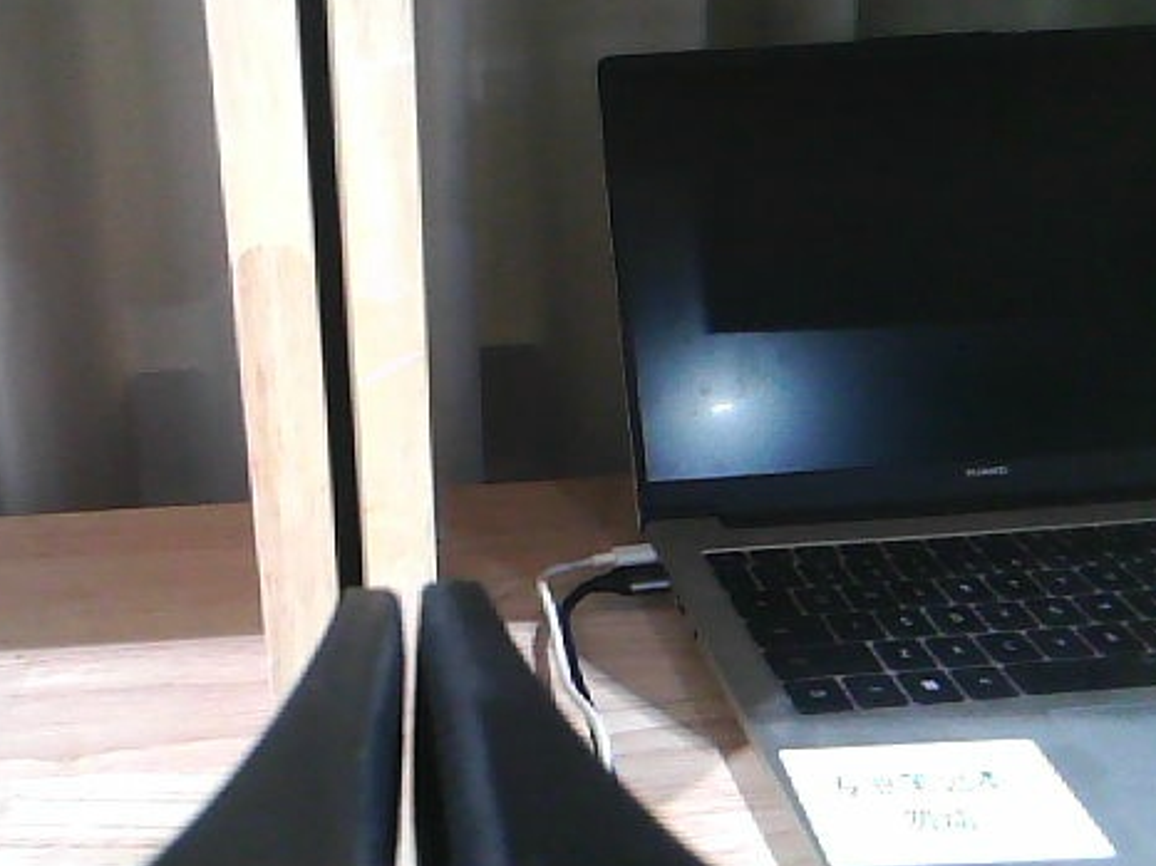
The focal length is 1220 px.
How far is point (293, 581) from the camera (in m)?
0.279
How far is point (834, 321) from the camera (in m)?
0.527
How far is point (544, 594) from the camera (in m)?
0.452
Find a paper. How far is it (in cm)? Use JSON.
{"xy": [891, 802], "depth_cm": 35.7}
